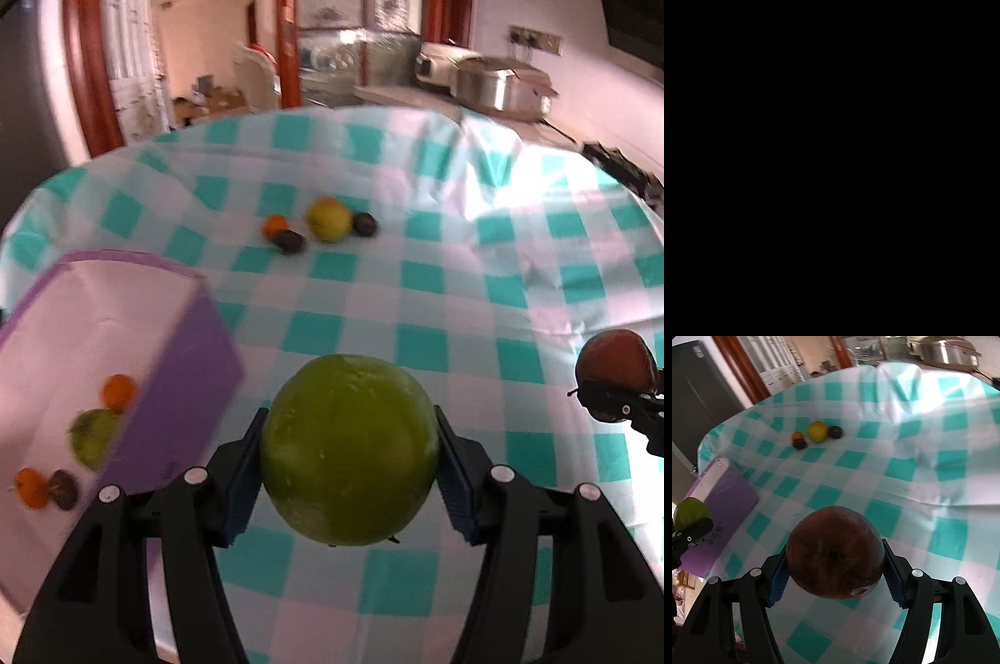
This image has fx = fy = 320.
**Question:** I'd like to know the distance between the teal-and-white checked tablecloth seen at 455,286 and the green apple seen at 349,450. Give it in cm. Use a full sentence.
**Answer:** The real-world distance between the teal-and-white checked tablecloth seen at 455,286 and the green apple seen at 349,450 is approximately 32.9 cm.

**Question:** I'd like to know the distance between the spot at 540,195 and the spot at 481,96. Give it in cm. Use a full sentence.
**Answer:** The real-world distance between the spot at 540,195 and the spot at 481,96 is approximately 56.0 cm.

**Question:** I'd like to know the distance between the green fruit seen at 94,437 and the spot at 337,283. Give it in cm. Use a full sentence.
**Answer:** The real-world distance between the green fruit seen at 94,437 and the spot at 337,283 is approximately 30.3 cm.

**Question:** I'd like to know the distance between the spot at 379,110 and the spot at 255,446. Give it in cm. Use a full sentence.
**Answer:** The real-world distance between the spot at 379,110 and the spot at 255,446 is approximately 44.9 cm.

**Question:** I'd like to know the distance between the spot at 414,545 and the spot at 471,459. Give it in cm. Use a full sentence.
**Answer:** The real-world distance between the spot at 414,545 and the spot at 471,459 is approximately 16.6 cm.

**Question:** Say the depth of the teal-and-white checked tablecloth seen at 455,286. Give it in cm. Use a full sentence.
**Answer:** From the lens, the teal-and-white checked tablecloth seen at 455,286 is about 36.1 cm away.

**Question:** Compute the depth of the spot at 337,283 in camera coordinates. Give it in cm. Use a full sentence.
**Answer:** The distance between the lens and the spot at 337,283 is 36.9 cm.

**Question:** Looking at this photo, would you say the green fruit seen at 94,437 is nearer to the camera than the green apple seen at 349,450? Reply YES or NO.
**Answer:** NO

